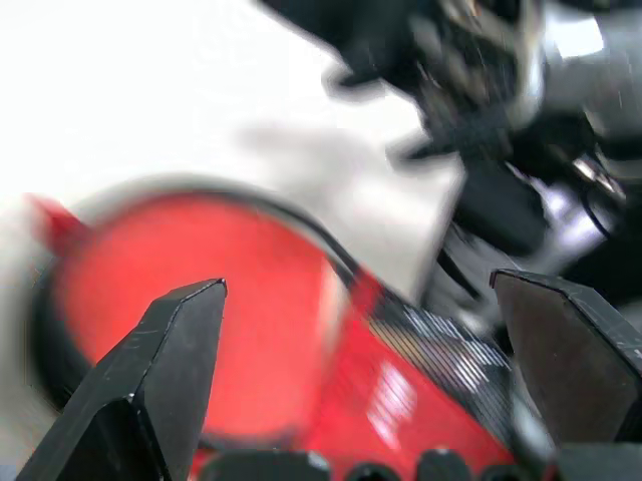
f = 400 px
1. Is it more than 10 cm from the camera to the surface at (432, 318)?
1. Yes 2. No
1.
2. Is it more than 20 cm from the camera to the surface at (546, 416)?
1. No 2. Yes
1.
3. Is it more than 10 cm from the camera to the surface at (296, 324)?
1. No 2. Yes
2.
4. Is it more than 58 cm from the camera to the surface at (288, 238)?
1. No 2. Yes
1.
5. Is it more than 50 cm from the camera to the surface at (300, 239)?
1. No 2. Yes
1.
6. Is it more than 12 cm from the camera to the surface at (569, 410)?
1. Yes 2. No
2.
